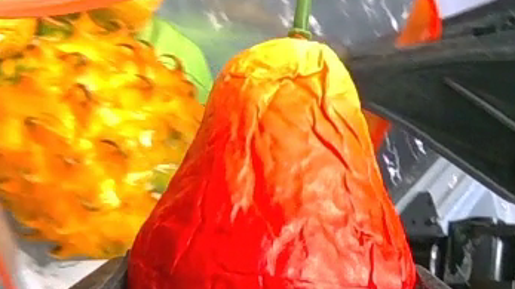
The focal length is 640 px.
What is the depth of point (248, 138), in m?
0.12
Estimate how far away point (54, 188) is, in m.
0.25
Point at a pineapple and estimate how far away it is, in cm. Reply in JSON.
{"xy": [85, 105], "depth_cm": 24.4}
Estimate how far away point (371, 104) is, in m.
0.22
